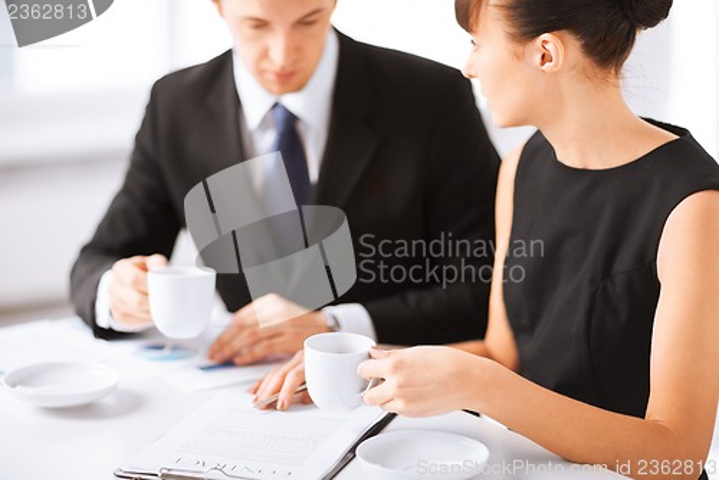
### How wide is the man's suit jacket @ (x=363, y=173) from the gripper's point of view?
Somewhere near 1.6 feet.

